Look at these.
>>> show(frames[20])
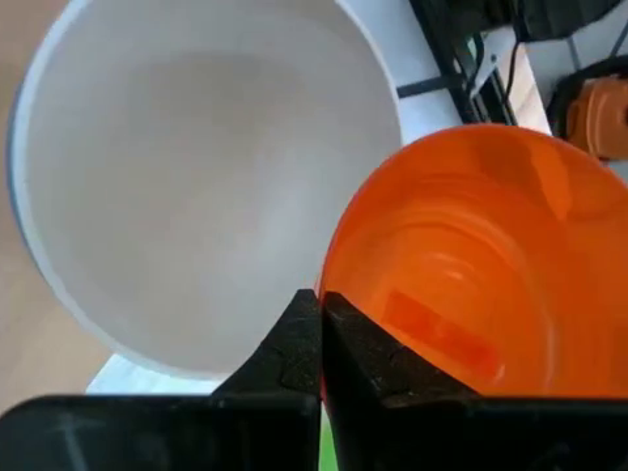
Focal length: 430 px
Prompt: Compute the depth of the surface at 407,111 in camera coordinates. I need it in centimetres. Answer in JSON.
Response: {"result_cm": 48.3}

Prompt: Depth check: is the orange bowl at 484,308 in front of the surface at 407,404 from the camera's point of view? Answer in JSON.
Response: {"result": false}

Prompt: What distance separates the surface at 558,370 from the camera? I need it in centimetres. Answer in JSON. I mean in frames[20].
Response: {"result_cm": 15.8}

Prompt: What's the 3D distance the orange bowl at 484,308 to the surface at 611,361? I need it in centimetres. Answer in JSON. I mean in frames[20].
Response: {"result_cm": 4.2}

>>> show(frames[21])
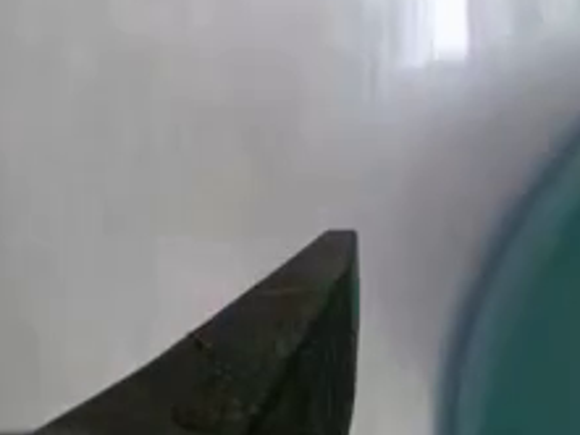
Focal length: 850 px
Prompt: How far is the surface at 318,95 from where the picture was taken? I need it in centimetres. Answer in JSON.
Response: {"result_cm": 22.2}

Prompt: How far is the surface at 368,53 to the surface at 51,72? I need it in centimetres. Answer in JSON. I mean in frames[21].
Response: {"result_cm": 8.1}

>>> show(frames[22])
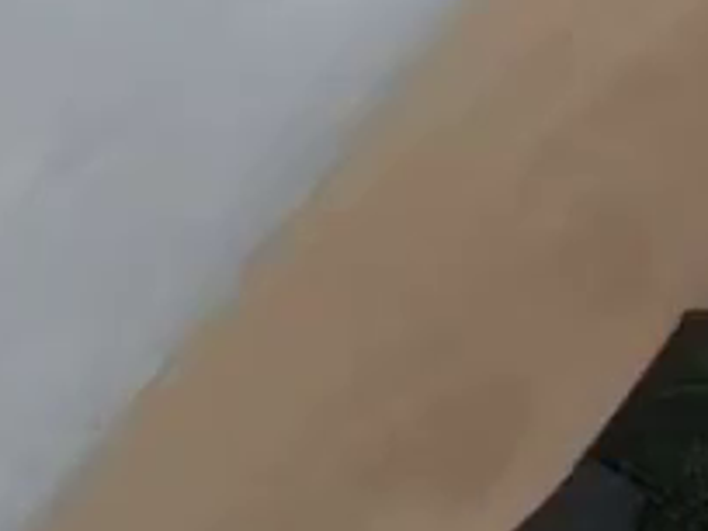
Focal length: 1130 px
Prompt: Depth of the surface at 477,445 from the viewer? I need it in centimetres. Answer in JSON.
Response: {"result_cm": 26.5}

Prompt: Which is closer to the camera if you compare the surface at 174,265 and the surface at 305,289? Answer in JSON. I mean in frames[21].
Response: {"result": "surface at 305,289"}

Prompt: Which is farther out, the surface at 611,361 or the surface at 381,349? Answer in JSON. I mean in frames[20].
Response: {"result": "surface at 611,361"}

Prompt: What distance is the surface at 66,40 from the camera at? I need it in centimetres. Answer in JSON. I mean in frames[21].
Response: {"result_cm": 22.0}

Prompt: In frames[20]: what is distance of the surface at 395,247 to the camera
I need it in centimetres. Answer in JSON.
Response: {"result_cm": 15.3}

